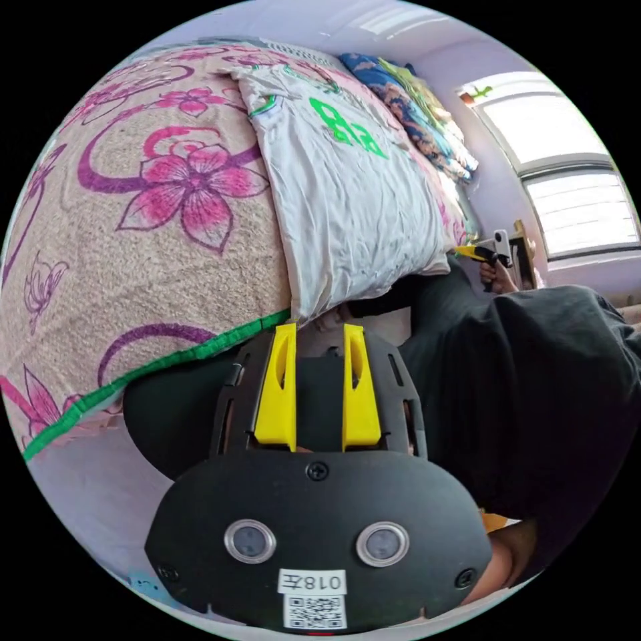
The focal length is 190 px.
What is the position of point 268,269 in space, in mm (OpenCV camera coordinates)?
(-51, -53, 167)

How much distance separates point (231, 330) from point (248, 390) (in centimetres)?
10.1

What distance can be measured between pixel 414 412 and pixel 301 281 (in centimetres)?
15.7

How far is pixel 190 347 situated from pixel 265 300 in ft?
0.268

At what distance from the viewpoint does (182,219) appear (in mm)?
111

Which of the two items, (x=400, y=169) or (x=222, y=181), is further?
(x=400, y=169)

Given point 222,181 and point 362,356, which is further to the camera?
point 222,181

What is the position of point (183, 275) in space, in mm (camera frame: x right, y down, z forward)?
(-107, -39, 118)

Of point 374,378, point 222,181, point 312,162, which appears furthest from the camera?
point 312,162

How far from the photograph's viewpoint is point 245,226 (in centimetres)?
14.4

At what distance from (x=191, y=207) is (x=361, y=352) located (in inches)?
6.76

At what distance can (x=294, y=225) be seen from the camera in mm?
170

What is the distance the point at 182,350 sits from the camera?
0.130m

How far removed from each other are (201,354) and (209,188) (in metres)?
0.147

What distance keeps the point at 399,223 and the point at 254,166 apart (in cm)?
25.7

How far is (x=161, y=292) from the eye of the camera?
0.107 meters

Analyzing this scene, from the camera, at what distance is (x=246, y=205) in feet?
0.463

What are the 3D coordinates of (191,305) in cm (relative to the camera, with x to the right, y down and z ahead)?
(-10.4, -1.6, 12.7)

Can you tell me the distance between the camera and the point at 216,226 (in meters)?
0.129

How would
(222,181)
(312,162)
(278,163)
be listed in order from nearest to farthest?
(222,181), (278,163), (312,162)

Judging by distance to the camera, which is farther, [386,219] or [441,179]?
[441,179]

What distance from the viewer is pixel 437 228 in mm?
423

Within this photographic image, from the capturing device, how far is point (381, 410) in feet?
0.228
